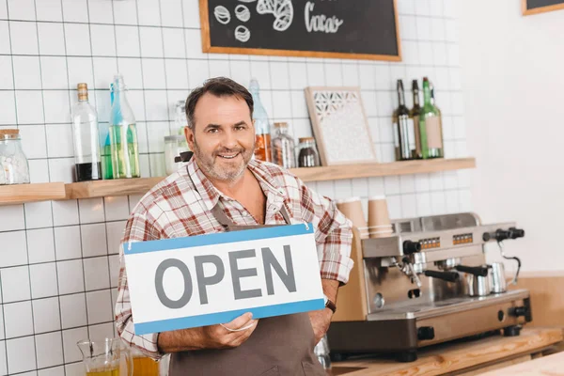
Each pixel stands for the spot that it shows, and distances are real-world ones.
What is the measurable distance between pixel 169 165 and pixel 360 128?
38.6 inches

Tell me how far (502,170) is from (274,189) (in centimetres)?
186

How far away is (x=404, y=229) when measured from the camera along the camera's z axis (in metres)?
3.53

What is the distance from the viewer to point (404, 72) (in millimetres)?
3838

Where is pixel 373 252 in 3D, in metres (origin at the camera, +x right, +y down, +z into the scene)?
(0.32, 0.23, 3.01)

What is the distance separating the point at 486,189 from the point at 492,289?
0.81 m

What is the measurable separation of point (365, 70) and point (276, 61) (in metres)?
0.48

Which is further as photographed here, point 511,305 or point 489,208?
point 489,208

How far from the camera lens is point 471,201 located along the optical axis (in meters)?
4.08

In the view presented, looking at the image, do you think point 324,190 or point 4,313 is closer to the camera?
point 4,313

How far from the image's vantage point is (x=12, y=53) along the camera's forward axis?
8.90 ft

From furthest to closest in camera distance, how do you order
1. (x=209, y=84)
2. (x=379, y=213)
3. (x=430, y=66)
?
(x=430, y=66), (x=379, y=213), (x=209, y=84)

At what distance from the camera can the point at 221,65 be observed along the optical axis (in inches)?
127

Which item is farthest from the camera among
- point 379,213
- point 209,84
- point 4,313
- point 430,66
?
point 430,66

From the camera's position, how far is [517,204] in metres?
3.89

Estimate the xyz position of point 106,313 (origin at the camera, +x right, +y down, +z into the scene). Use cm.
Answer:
(-59, 42, 287)

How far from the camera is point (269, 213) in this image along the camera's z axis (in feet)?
7.63

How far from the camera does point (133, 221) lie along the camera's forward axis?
217 cm

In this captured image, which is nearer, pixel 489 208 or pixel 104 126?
pixel 104 126

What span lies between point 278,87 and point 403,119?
0.64 m

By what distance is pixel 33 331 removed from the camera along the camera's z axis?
270 cm

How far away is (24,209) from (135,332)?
97 centimetres

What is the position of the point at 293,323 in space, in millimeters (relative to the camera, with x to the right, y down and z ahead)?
(30, 348, 2207)
